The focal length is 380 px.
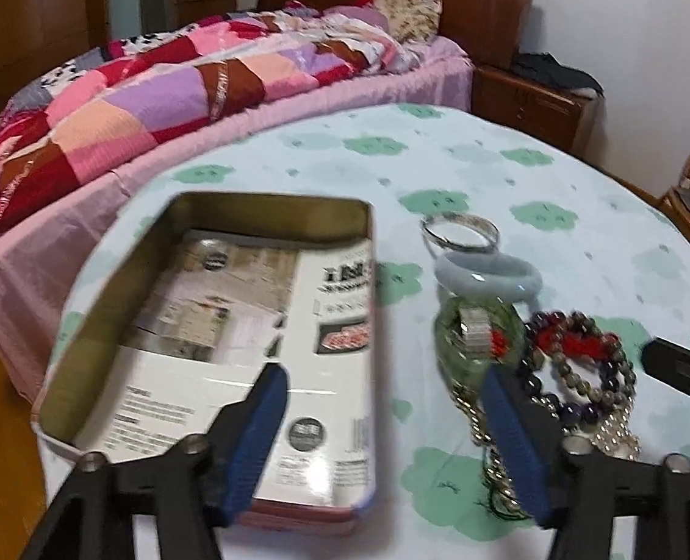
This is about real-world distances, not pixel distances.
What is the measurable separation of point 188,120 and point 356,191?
68.0 centimetres

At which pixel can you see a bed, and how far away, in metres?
[196,109], 0.813 metres

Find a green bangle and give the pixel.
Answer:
[477, 334]

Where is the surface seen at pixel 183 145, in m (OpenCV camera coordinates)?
(-0.385, -0.311, 0.786)

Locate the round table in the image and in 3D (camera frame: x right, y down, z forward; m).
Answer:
(501,158), at (0.179, -0.142, 0.391)

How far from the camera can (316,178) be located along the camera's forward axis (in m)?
0.357

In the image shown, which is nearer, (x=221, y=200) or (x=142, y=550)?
(x=142, y=550)

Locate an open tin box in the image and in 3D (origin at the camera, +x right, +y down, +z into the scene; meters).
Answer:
[208, 340], at (-0.082, 0.037, 0.214)

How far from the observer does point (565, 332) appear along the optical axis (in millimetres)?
206

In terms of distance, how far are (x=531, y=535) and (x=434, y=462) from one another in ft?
0.206

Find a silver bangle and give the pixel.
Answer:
(460, 231)

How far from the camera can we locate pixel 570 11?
1.201 m

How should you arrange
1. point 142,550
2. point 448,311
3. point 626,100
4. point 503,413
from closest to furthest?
point 503,413
point 142,550
point 448,311
point 626,100

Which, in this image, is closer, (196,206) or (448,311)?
(448,311)

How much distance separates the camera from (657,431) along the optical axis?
0.156 meters

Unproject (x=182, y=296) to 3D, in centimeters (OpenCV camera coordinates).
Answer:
(-11.1, 1.1, 23.9)

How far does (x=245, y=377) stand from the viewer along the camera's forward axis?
0.197m

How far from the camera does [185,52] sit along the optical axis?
0.968m

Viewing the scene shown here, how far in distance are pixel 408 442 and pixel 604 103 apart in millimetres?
1933

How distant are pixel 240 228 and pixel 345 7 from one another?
1713mm

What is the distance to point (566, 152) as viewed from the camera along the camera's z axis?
131.0 centimetres

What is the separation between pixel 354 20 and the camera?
1.303m

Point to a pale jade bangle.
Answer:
(486, 276)
